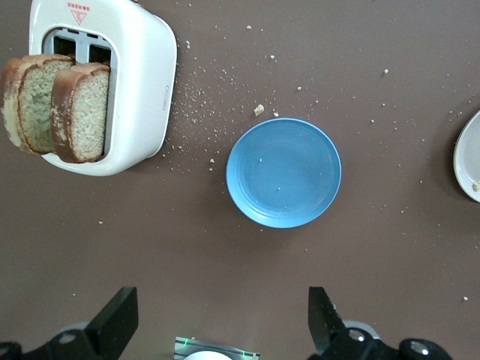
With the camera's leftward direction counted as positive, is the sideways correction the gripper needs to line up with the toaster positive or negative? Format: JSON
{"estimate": "positive"}
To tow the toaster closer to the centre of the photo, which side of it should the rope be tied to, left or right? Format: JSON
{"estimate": "right"}
